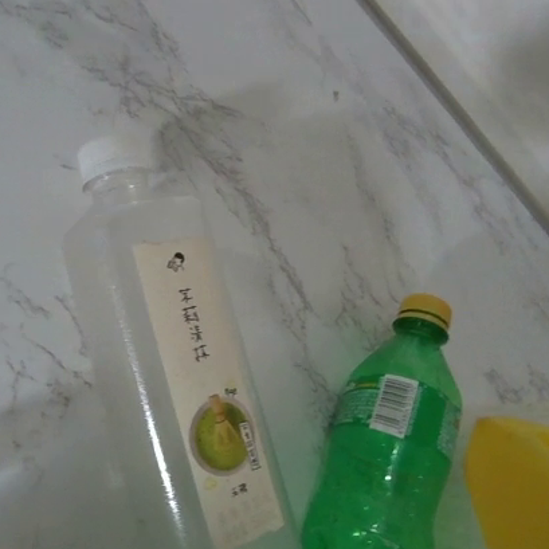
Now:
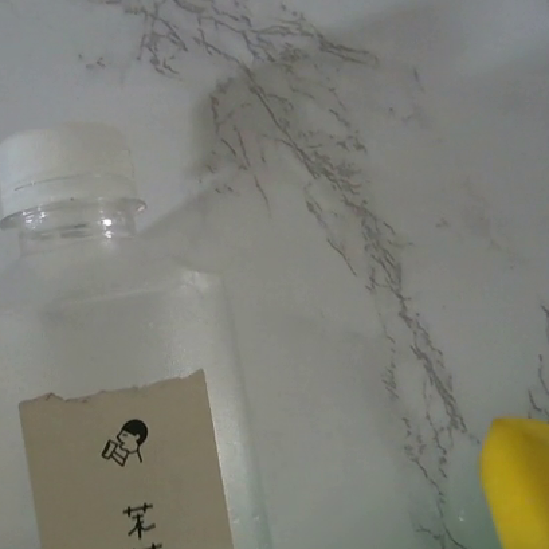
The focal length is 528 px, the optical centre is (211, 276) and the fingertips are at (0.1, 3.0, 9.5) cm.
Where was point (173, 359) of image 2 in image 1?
[187, 228]
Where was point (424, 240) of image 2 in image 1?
[278, 209]
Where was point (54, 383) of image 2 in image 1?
[143, 237]
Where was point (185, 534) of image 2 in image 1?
[206, 302]
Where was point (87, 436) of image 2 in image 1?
[160, 258]
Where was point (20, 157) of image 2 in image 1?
[91, 152]
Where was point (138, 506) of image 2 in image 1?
[185, 289]
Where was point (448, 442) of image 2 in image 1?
[304, 317]
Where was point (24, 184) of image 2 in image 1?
[94, 164]
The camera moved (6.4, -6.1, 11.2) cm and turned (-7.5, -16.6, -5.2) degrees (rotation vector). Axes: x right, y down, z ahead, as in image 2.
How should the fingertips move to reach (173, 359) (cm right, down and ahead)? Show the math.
Match in image 1: (187, 228)
Lens distortion: small
Corrected for the turn = (187, 228) rotated by (7.5, 16.6, 5.2) degrees = (352, 159)
Shift in y = 159 - 359 = -200 px
Pixels from centre = 159 - 276 = -117 px
Depth = (focal length * move down - pixels from centre * move ahead) / shift = (528 * (-6.1) - (-117) * 11.2) / (-200) = (-3220.8 - (-1310.4)) / (-200) = -1910.4 / (-200) = 9.6 cm
Right of the camera = (x - centre x) * depth / focal length = (173 - 211) * 9.6 / 528 = -0.7 cm
Down from the camera = (y - centre y) * depth / focal length = (359 - 276) * 9.6 / 528 = 1.5 cm
From the fingertips = (right, down, depth) - fingertips = (-0.7, 1.5, 9.6) - (0.1, 3.0, 9.5) = (-0.8, -1.5, 0.1) cm
Between the fingers? maybe
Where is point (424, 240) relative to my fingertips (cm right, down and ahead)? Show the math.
Match in image 1: (278, 209)
Lens distortion: small
Corrected for the turn = (278, 209) rotated by (7.5, 16.6, 5.2) degrees = (459, 142)
Shift in y = 142 - 240 = -98 px
Pixels from centre = 142 - 276 = -134 px
Depth = (focal length * move down - pixels from centre * move ahead) / shift = (528 * (-6.1) - (-134) * 11.2) / (-98) = (-3220.8 - (-1500.8)) / (-98) = -1720 / (-98) = 17.6 cm
Right of the camera = (x - centre x) * depth / focal length = (424 - 211) * 17.6 / 528 = 7.1 cm
Down from the camera = (y - centre y) * depth / focal length = (240 - 276) * 17.6 / 528 = -1.2 cm
From the fingertips = (right, down, depth) - fingertips = (7.1, -1.2, 17.6) - (0.1, 3.0, 9.5) = (7.0, -4.2, 8.1) cm
Between the fingers? no
